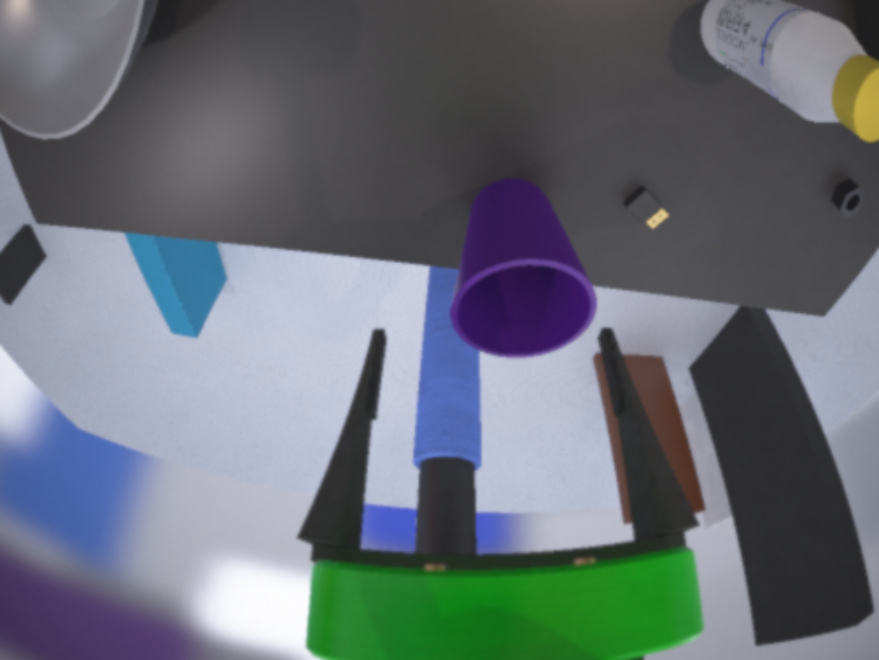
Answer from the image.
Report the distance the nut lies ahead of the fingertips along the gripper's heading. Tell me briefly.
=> Around 0.108 metres forward.
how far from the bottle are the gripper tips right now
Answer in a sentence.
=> I estimate 0.160 metres.
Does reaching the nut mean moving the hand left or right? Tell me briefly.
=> Hmm, right.
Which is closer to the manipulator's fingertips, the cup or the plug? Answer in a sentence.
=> I'd say the cup.
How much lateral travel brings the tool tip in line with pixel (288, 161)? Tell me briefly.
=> Maybe 0.117 metres to the left.
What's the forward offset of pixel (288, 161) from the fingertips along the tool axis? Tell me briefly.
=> 0.118 metres along the approach axis.
